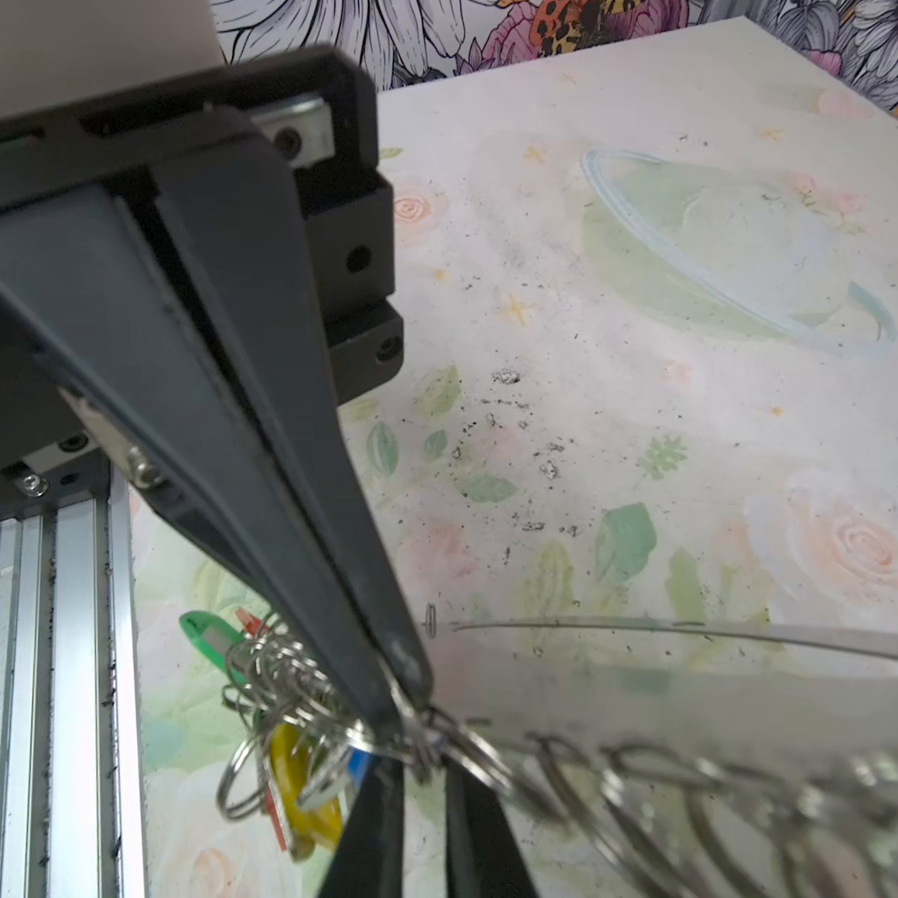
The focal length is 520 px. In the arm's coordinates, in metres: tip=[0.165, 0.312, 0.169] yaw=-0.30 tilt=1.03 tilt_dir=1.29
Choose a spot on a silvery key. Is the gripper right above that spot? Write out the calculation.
Silvery key: at (327, 780)
Where the gripper would land: (416, 759)
Error right in the image: about -0.019 m
Error up in the image: about -0.002 m
Image right, in the arm's axes = (cos(yaw), sin(yaw)) = (cos(-0.30), sin(-0.30)) = (0.955, -0.296)
Image up, in the arm's axes = (-sin(yaw), cos(yaw)) = (0.296, 0.955)
Move = error right * image right + error up * image up = -0.019 * (0.955, -0.296) + (-0.002) * (0.296, 0.955) = (-0.019, 0.004) m
Target = tip + move = (0.165, 0.312) + (-0.019, 0.004) = (0.146, 0.316) m
Length of the move = sqrt((-0.019)^2 + 0.004^2) = 0.019 m
Lined up (within 0.02 m)? 0.019 < 0.02, so yes
